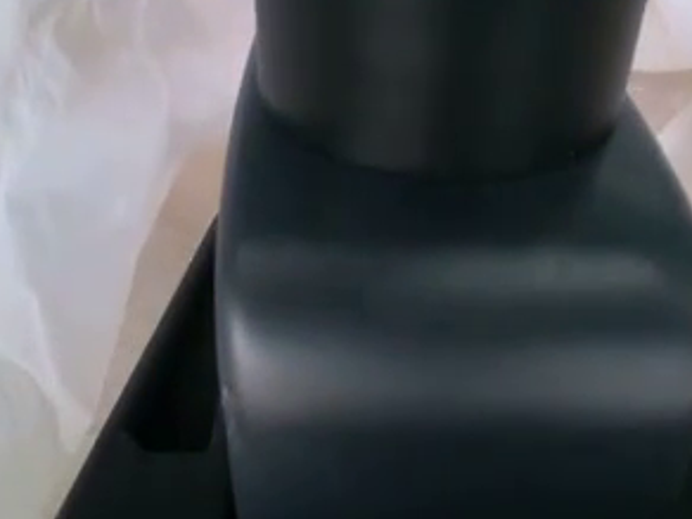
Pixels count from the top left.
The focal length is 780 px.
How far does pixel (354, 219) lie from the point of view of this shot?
Roughly 6.0 centimeters

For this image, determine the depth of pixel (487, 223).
Roughly 6.0 centimeters

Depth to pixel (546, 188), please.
Roughly 6.3 centimeters

